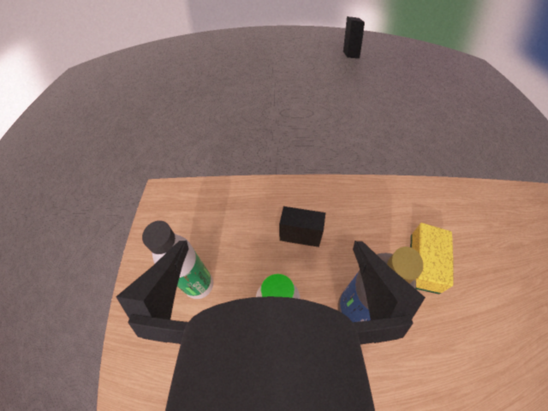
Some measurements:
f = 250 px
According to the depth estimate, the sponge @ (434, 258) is 29.9 cm from the camera.
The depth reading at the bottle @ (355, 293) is 23.5 cm.
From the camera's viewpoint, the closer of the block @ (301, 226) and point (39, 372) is the block @ (301, 226).
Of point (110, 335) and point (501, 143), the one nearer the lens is point (110, 335).
